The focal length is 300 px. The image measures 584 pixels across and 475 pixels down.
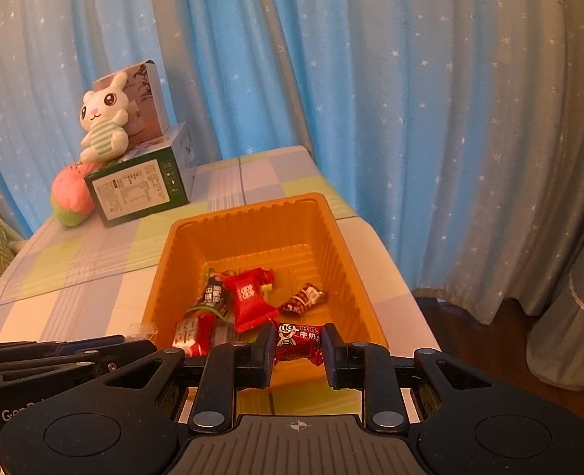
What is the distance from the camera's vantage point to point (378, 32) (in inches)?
24.49

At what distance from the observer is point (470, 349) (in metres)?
1.003

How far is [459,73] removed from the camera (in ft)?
2.182

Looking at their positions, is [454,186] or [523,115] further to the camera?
[454,186]

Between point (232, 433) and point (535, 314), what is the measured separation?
1480mm

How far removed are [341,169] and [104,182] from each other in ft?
2.135

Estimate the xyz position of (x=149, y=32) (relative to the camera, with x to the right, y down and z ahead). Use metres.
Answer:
(-0.407, -0.595, 0.673)

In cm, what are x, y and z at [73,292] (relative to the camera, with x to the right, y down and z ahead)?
(-37.1, 8.7, 42.1)

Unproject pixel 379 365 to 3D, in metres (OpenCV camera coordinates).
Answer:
(0.025, 0.036, 0.080)

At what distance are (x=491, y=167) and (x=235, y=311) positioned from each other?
0.887 metres

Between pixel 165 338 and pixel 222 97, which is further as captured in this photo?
pixel 222 97

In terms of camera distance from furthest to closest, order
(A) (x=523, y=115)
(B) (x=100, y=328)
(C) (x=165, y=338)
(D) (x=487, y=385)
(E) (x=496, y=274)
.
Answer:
(E) (x=496, y=274) > (A) (x=523, y=115) > (B) (x=100, y=328) > (C) (x=165, y=338) > (D) (x=487, y=385)

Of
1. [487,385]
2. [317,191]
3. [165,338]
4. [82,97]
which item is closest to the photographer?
[487,385]

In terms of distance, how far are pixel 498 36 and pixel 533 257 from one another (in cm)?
84.8

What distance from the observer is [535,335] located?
2.967 ft

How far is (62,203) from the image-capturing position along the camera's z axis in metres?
0.572

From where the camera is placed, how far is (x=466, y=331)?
106.9 cm

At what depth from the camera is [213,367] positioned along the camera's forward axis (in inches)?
3.09

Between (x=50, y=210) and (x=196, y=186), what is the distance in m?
0.982

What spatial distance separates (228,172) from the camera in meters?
0.700

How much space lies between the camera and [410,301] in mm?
324

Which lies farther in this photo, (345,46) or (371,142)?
(371,142)

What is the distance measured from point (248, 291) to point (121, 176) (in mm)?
404
